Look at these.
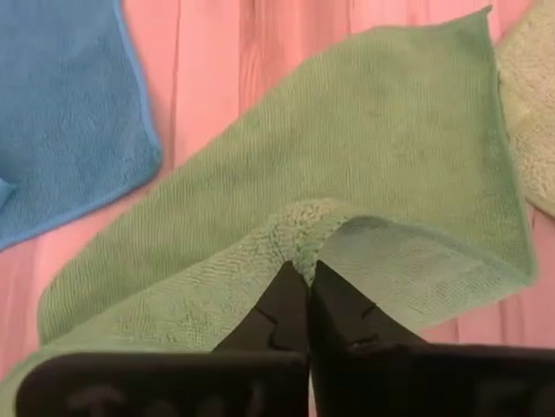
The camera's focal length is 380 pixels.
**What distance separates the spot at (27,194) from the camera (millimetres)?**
247 mm.

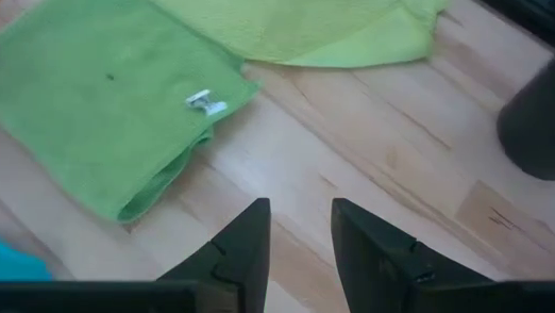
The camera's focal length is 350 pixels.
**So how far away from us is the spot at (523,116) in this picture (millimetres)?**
280 mm.

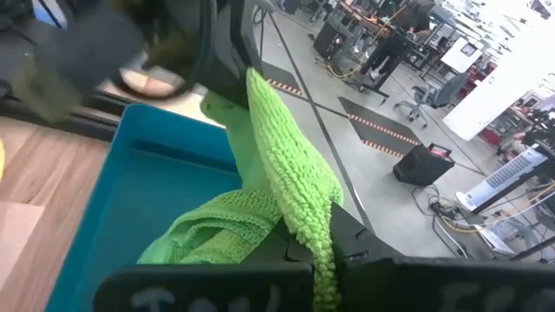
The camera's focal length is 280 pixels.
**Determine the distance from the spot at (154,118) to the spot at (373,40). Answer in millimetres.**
4083 mm.

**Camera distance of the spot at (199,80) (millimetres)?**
187 mm.

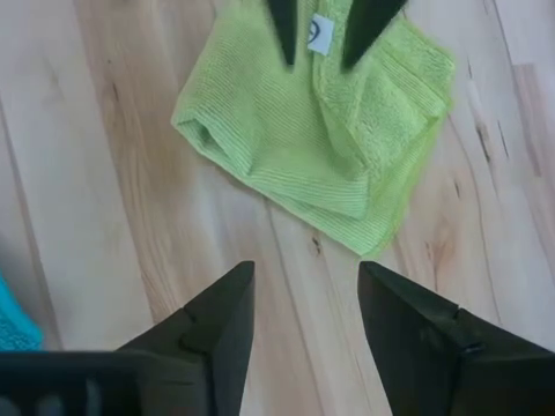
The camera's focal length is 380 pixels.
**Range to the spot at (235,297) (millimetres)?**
78 mm.

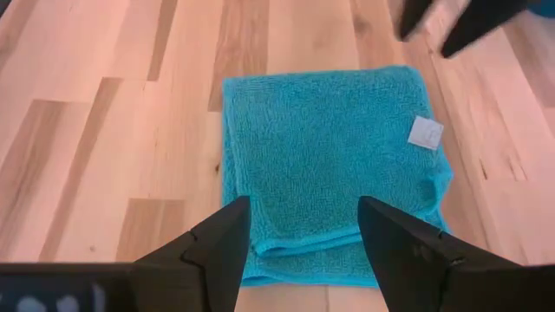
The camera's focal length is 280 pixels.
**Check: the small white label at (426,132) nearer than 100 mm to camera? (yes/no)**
No.

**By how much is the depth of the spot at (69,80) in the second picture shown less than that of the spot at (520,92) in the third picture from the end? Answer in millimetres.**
3466 mm.

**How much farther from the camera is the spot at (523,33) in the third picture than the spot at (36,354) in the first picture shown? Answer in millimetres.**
3673 mm.

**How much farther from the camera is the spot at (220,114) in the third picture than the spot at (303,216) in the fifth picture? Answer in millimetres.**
36 mm.

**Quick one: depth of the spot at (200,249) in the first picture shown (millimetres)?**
231 mm.

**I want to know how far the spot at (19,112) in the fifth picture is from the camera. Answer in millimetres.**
200 mm.

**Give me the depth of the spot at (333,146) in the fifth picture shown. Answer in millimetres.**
199 mm.

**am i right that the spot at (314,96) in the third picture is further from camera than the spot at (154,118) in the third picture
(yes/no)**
Yes.

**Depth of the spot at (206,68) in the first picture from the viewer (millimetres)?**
259 mm.

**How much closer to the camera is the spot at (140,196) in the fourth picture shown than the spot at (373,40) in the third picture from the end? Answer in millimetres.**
3645 mm.

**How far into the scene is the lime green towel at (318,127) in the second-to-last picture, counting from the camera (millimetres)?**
231 mm.

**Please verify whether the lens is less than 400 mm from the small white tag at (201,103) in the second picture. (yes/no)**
Yes.

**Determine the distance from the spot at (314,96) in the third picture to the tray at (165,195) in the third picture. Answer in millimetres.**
2863 mm.

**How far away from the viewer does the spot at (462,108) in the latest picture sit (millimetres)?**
254 mm.

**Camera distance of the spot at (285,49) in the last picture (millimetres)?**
259 mm.

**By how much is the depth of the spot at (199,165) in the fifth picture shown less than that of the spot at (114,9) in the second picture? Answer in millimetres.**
115 mm.

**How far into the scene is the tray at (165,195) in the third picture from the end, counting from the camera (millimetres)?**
345 mm.

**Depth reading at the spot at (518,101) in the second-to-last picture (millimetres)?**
296 mm.

